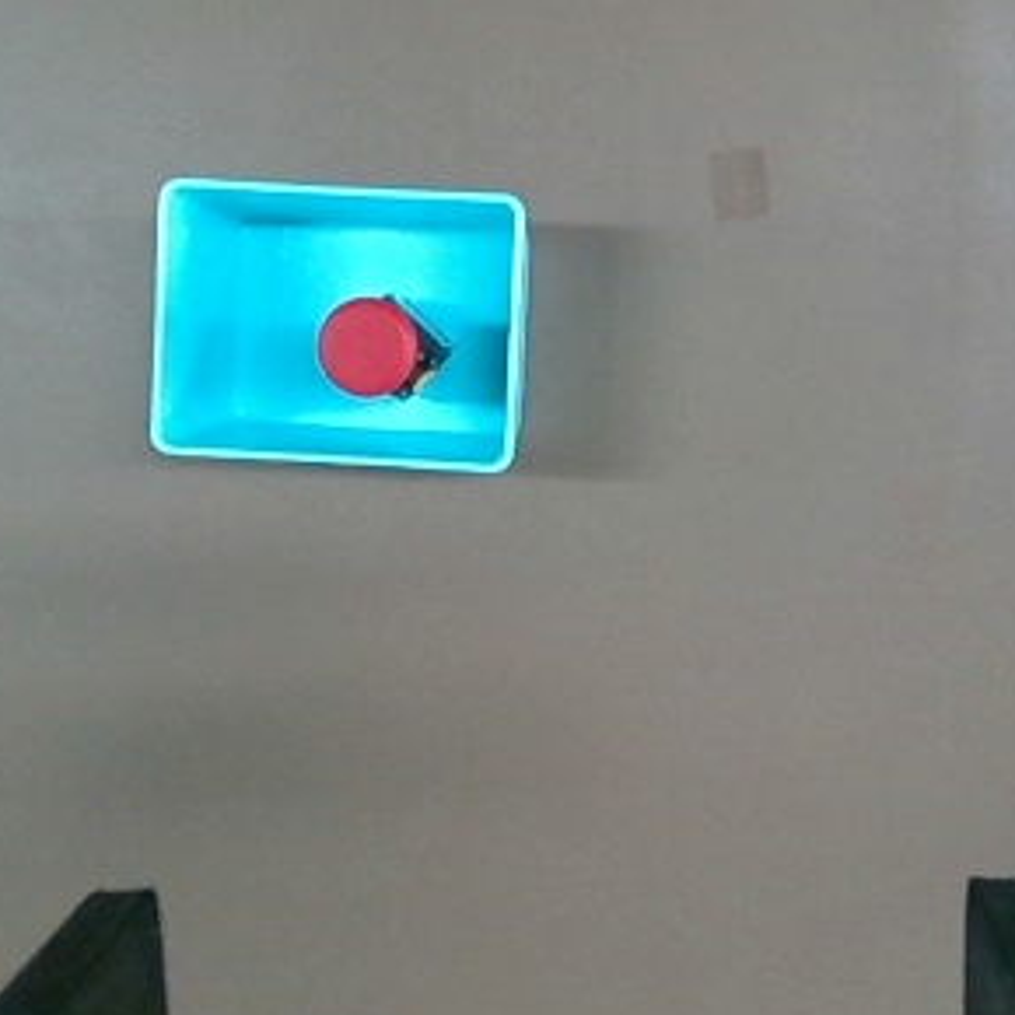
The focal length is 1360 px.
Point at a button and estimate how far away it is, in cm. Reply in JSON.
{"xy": [365, 351], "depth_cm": 51.3}
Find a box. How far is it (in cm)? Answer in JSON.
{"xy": [229, 323], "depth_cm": 57.7}
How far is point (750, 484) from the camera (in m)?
0.590
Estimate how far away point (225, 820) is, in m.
0.603
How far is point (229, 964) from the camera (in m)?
0.605
